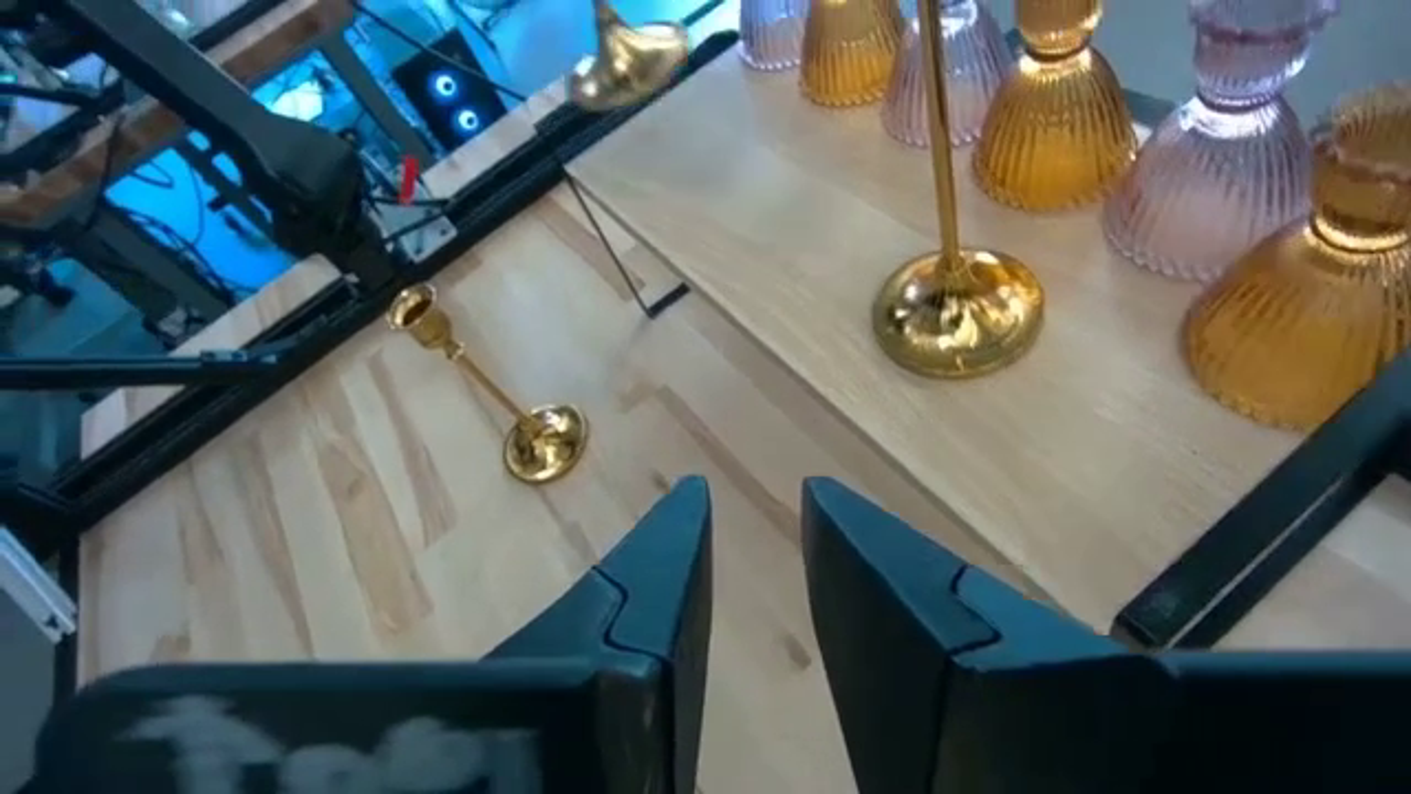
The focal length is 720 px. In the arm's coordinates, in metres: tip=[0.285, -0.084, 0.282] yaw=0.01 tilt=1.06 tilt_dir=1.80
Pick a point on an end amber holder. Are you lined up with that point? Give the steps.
End amber holder: pixel (1054, 151)
Spot straight below the gripper: below the picture
Error right in the picture ≈ 0.101 m
Error up in the picture ≈ 0.214 m
Picture right, in the arm's axes = (cos(yaw), sin(yaw)) = (cos(0.01), sin(0.01)) = (1.000, 0.010)
Picture up, in the arm's axes = (-sin(yaw), cos(yaw)) = (-0.010, 1.000)
Move = error right * picture right + error up * picture up = 0.101 * (1.000, 0.010) + 0.214 * (-0.010, 1.000) = (0.099, 0.215) m
Goal = tip + move = (0.285, -0.084) + (0.099, 0.215) = (0.384, 0.131) m
Length of the move = sqrt(0.099^2 + 0.215^2) = 0.237 m
Lined up (within 0.02 m)? 0.237 >= 0.02, so no
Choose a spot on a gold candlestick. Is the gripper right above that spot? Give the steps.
Gold candlestick: pixel (545, 440)
Spot straight below the gripper: below the picture
Error right in the picture ≈ -0.236 m
Error up in the picture ≈ 0.238 m
Picture right, in the arm's axes = (cos(yaw), sin(yaw)) = (cos(0.01), sin(0.01)) = (1.000, 0.010)
Picture up, in the arm's axes = (-sin(yaw), cos(yaw)) = (-0.010, 1.000)
Move = error right * picture right + error up * picture up = -0.236 * (1.000, 0.010) + 0.238 * (-0.010, 1.000) = (-0.238, 0.236) m
Goal = tip + move = (0.285, -0.084) + (-0.238, 0.236) = (0.047, 0.152) m
Length of the move = sqrt((-0.238)^2 + 0.236^2) = 0.335 m
Lined up (within 0.02 m)? 0.335 >= 0.02, so no
